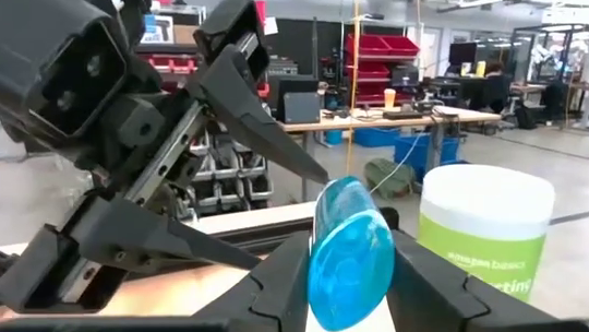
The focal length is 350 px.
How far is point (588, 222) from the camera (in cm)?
267.5
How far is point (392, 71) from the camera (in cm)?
468.4
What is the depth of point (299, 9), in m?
4.642
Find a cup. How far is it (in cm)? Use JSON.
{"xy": [389, 93], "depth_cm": 283.1}
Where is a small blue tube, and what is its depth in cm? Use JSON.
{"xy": [350, 263], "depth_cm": 9.0}
